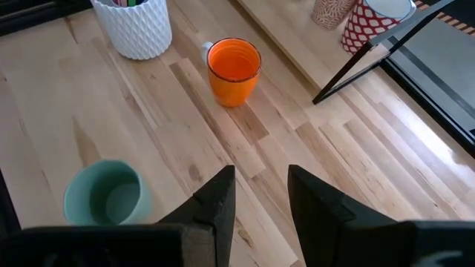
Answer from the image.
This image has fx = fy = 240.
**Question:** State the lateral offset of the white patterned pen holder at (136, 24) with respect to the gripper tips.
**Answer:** 0.191 m to the left

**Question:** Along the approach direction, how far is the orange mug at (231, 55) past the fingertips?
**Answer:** approximately 0.338 m

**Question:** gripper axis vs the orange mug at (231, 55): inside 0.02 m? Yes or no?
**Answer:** no

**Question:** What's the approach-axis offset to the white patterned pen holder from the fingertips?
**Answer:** approximately 0.347 m

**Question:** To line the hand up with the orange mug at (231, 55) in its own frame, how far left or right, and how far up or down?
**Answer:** 0.029 m to the left, 0.037 m up

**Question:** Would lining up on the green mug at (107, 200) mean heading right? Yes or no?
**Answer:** no

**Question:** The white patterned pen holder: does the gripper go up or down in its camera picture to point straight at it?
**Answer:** up

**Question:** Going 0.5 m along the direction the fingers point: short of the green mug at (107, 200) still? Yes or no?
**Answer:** no

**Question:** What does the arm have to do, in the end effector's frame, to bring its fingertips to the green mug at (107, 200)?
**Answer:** 0.217 m to the left, 0.167 m down, 0.211 m forward

